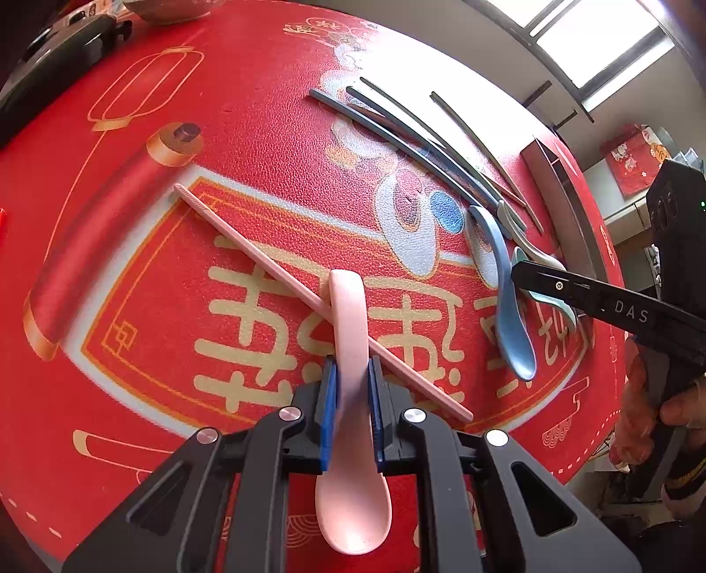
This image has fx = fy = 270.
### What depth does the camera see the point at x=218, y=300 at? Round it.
12 cm

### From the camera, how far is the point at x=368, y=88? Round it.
22 cm

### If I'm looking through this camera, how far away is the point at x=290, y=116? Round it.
17 cm

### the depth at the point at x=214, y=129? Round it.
14 cm

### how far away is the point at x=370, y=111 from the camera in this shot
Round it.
20 cm

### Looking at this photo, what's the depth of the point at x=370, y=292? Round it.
15 cm

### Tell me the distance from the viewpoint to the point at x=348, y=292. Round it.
13 cm

